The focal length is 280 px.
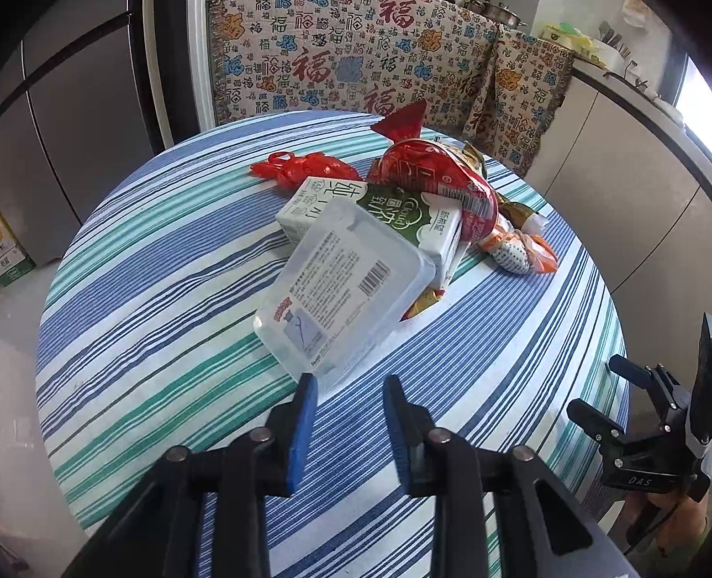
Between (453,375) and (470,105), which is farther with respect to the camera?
(470,105)

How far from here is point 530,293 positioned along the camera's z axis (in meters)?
0.227

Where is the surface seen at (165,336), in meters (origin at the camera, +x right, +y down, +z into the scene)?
(-0.130, 0.031, 0.158)

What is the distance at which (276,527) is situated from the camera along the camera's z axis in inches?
4.01

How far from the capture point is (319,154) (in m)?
0.241

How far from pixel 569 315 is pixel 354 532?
263 millimetres

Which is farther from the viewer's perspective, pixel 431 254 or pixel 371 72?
pixel 371 72

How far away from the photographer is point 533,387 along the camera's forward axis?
0.557 ft

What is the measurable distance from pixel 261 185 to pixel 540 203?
0.390 m

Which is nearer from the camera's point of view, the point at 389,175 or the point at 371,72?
the point at 389,175

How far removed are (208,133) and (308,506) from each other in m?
0.478

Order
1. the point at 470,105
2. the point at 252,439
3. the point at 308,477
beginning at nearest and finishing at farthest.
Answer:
1. the point at 252,439
2. the point at 308,477
3. the point at 470,105

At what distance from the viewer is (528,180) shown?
84.4 centimetres

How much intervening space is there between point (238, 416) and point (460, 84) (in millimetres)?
1176

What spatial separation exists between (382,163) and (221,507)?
18.6cm

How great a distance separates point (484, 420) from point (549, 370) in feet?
0.262

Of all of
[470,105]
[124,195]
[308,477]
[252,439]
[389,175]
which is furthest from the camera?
[470,105]

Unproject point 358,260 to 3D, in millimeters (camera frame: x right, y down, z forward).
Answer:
(1, -13, 125)

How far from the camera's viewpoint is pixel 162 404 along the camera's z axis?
0.429ft

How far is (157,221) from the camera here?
0.728ft

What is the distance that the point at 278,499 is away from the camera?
11.2 centimetres

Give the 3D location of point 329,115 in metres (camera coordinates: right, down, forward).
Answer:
(-0.042, -0.300, 0.414)

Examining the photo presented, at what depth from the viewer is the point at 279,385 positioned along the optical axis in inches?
5.98
